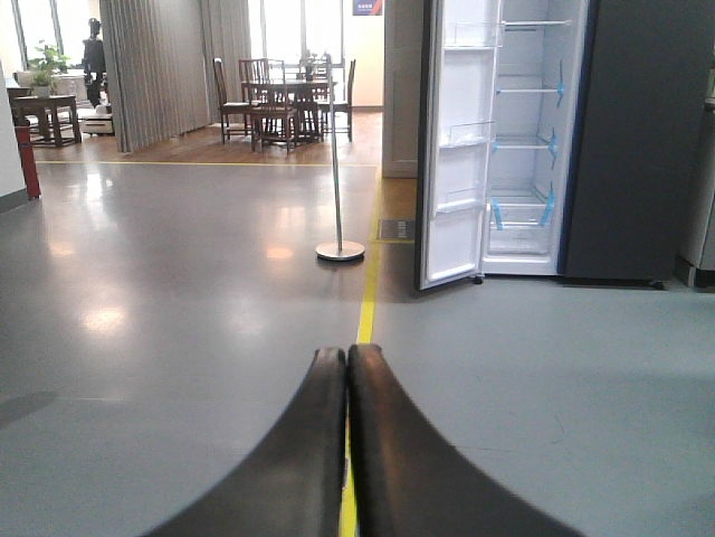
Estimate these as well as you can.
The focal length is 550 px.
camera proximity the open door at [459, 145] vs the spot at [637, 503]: The spot at [637, 503]
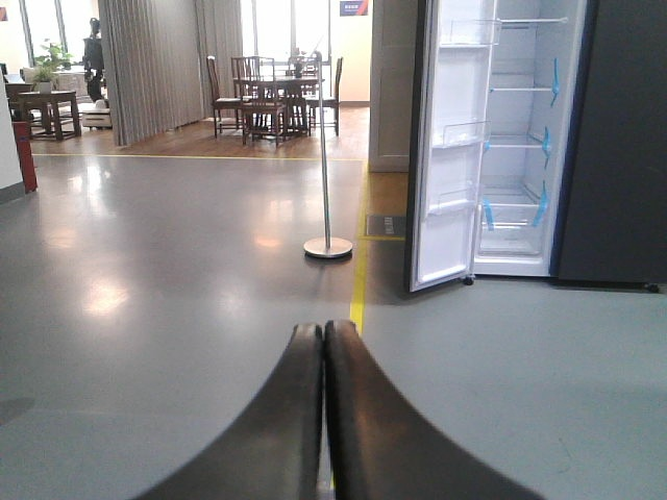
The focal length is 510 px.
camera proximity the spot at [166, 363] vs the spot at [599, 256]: The spot at [166, 363]
